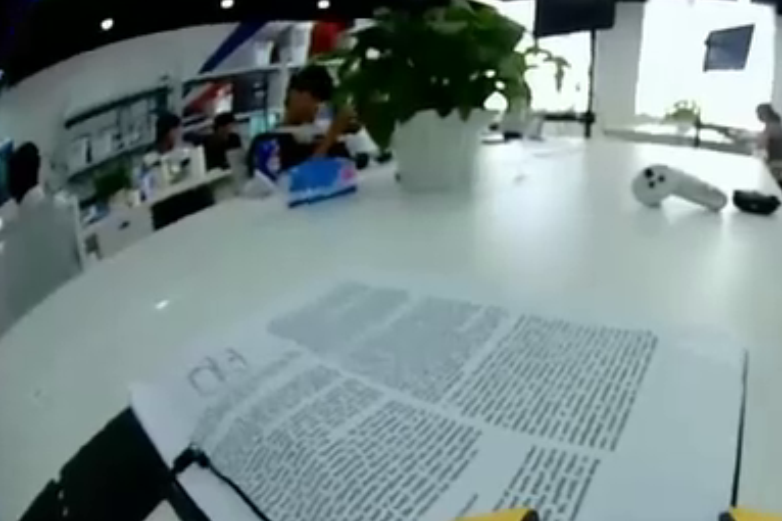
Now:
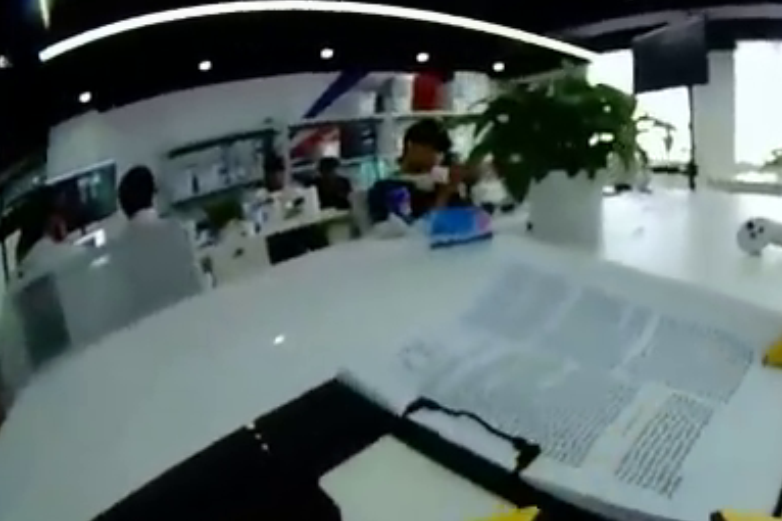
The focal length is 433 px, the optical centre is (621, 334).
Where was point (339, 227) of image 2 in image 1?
[223, 187]
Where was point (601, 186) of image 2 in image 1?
[477, 130]
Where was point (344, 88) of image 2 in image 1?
[241, 40]
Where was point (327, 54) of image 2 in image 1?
[227, 3]
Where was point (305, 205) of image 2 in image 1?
[191, 166]
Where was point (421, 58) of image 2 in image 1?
[322, 5]
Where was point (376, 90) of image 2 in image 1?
[273, 40]
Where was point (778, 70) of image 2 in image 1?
[690, 23]
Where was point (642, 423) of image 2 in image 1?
[471, 507]
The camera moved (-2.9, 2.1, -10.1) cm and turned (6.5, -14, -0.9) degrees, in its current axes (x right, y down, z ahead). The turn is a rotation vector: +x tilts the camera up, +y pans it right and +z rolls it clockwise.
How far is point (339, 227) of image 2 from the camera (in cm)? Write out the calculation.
Same point in image 1: (223, 187)
Lens distortion: too large to triangulate
Depth ≈ 282.3 cm
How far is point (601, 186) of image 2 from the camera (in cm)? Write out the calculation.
Same point in image 1: (477, 130)
Lens distortion: too large to triangulate
Depth ≈ 75.6 cm
